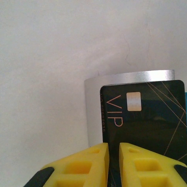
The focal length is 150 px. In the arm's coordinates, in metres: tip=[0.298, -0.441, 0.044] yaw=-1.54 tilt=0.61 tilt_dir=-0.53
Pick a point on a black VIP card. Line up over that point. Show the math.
Black VIP card: at (150, 117)
Where the gripper would land: (113, 150)
Offset right in the image ~ 0.016 m
Offset up in the image ~ 0.022 m
Image right, in the arm's axes = (cos(yaw), sin(yaw)) = (cos(-1.54), sin(-1.54)) = (0.031, -1.000)
Image up, in the arm's axes = (-sin(yaw), cos(yaw)) = (1.000, 0.031)
Move = offset right * image right + offset up * image up = 0.016 * (0.031, -1.000) + 0.022 * (1.000, 0.031) = (0.022, -0.015) m
Goal = tip + move = (0.298, -0.441) + (0.022, -0.015) = (0.320, -0.456) m
Distance to move = sqrt(0.022**2 + (-0.015)**2) = 0.027 m
Already lined up (within 0.02 m)? 0.027 >= 0.02, so no
